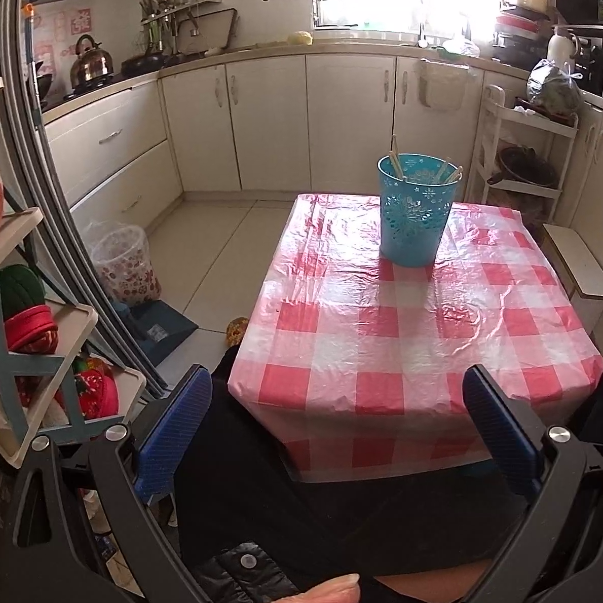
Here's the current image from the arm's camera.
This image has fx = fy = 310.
Question: In this image, is the blue perforated cup narrower than 20 centimeters? Yes or no?
Answer: Yes.

Question: Give a pixel on the red-and-white checked cover, and its distance along the optical axis in centimeters.
Answer: (414,326), 42.1 centimeters

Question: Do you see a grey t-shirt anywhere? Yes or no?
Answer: No.

Question: At which pixel can you see a patterned waste bin, and how far away, in centimeters?
Answer: (125,265), 86.0 centimeters

